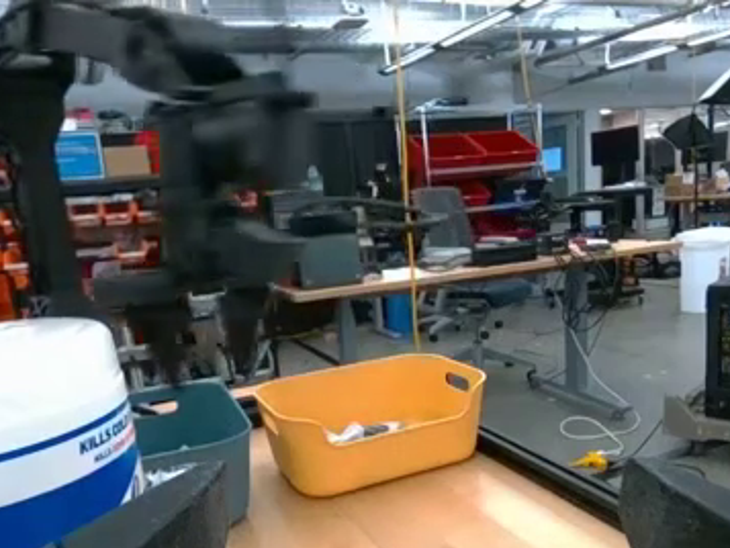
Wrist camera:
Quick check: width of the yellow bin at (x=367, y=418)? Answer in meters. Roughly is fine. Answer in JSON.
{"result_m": 0.20}

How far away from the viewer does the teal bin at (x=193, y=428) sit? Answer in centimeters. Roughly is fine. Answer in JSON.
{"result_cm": 68}

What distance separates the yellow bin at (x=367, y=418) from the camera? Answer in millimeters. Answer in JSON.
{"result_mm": 707}

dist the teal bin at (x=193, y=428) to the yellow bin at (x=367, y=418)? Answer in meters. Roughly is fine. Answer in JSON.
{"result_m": 0.18}

